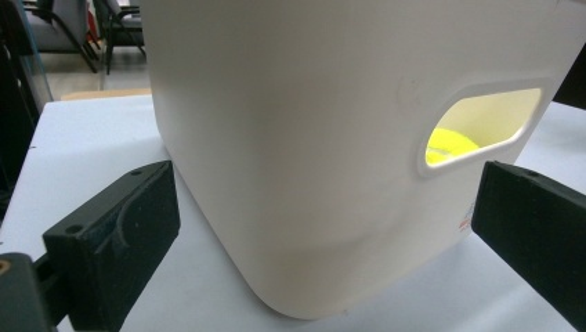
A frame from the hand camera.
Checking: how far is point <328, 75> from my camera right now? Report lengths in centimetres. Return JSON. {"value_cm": 8.7}
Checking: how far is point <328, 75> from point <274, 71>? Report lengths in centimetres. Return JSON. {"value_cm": 1.6}
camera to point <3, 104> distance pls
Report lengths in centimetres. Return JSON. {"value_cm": 119.5}
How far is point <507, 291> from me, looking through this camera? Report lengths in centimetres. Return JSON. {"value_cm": 19.0}
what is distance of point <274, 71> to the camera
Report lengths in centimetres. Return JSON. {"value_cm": 9.1}
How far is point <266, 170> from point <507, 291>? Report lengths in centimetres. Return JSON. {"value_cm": 18.4}
